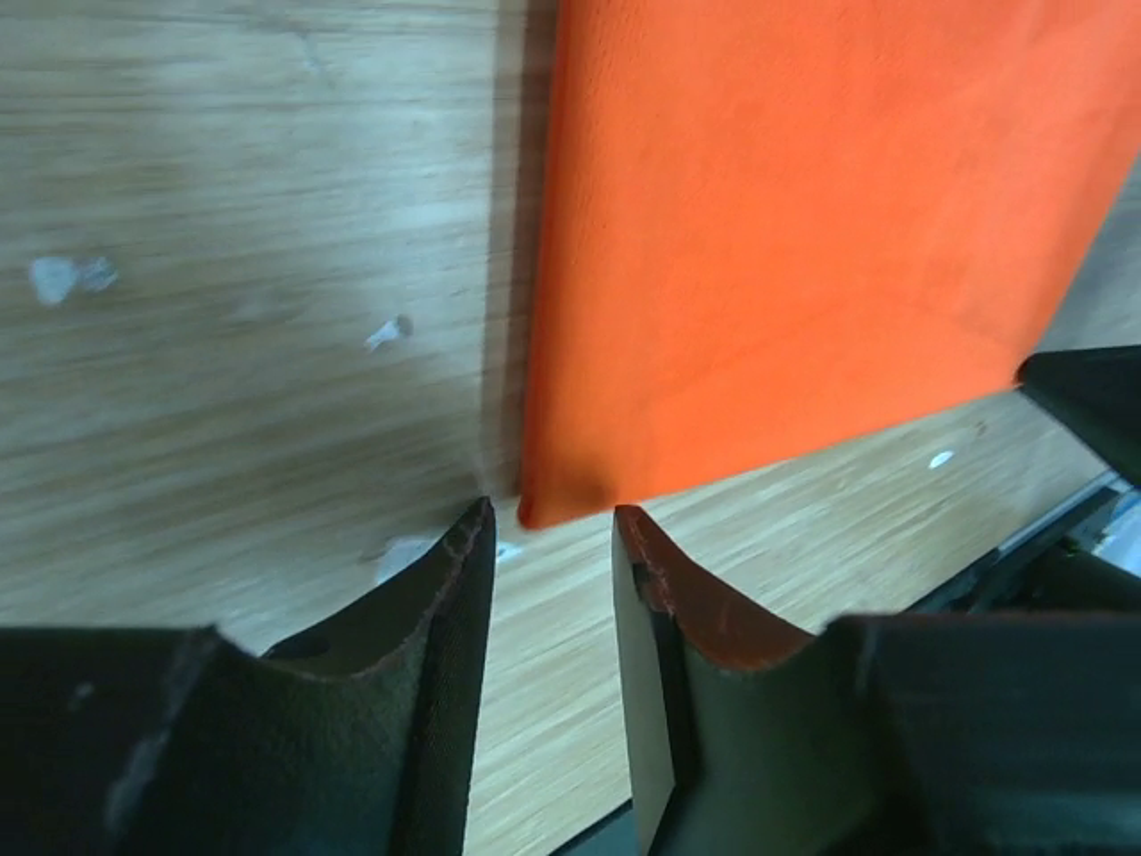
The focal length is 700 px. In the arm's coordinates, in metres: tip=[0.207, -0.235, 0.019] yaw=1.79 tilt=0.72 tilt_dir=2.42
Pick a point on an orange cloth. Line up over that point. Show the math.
Orange cloth: at (826, 209)
Going straight down, the gripper lands at: (535, 500)
Error right in the image ~ 0.085 m
Error up in the image ~ 0.054 m
Image right, in the arm's axes = (cos(yaw), sin(yaw)) = (cos(1.79), sin(1.79)) = (-0.217, 0.976)
Image up, in the arm's axes = (-sin(yaw), cos(yaw)) = (-0.976, -0.217)
Move = error right * image right + error up * image up = 0.085 * (-0.217, 0.976) + 0.054 * (-0.976, -0.217) = (-0.071, 0.071) m
Goal = tip + move = (0.207, -0.235) + (-0.071, 0.071) = (0.136, -0.164) m
Length of the move = sqrt((-0.071)**2 + 0.071**2) = 0.100 m
Lined up before moving (within 0.02 m)? 0.100 >= 0.02, so no
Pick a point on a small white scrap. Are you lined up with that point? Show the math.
Small white scrap: at (398, 329)
Going straight down, the gripper lands at: (535, 500)
Error right in the image ~ -0.027 m
Error up in the image ~ 0.044 m
Image right, in the arm's axes = (cos(yaw), sin(yaw)) = (cos(1.79), sin(1.79)) = (-0.217, 0.976)
Image up, in the arm's axes = (-sin(yaw), cos(yaw)) = (-0.976, -0.217)
Move = error right * image right + error up * image up = -0.027 * (-0.217, 0.976) + 0.044 * (-0.976, -0.217) = (-0.037, -0.036) m
Goal = tip + move = (0.207, -0.235) + (-0.037, -0.036) = (0.170, -0.271) m
Length of the move = sqrt((-0.037)**2 + (-0.036)**2) = 0.052 m
Lined up (within 0.02 m)? 0.052 >= 0.02, so no
